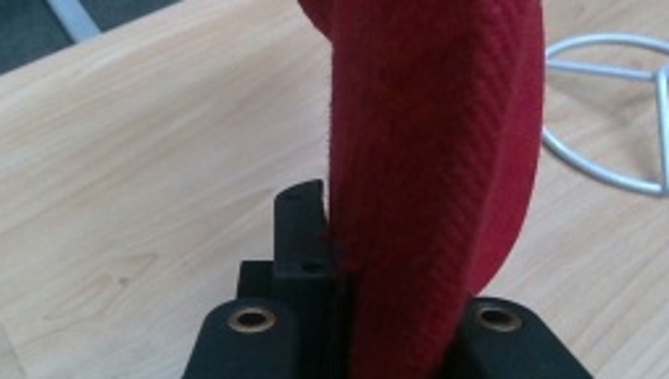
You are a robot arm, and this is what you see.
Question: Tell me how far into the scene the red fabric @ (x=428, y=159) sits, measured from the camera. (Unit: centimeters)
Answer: 6.7

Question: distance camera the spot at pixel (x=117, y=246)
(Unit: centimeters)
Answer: 28.9

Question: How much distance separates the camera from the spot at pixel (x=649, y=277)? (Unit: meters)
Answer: 0.285

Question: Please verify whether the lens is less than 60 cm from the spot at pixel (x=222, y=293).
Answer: Yes.

